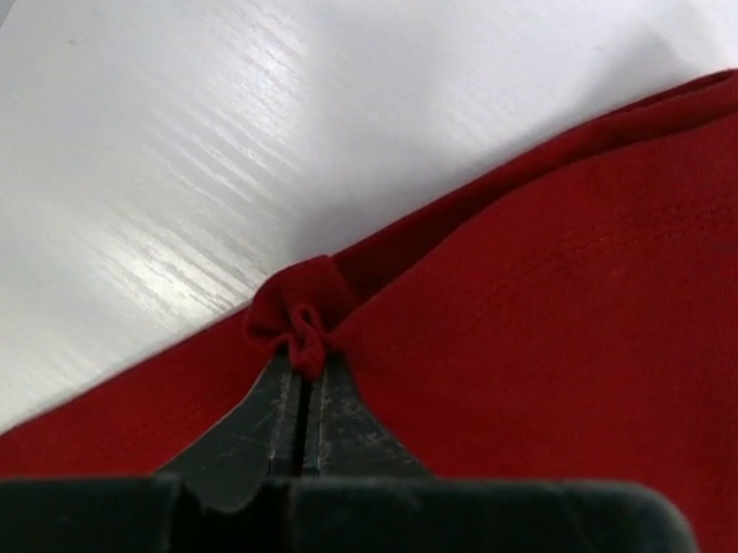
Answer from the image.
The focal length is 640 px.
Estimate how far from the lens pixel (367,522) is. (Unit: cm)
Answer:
3.2 cm
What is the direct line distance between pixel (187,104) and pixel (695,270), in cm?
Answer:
13.2 cm
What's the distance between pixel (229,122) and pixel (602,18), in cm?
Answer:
9.2 cm
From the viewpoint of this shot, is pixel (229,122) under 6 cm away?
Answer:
No
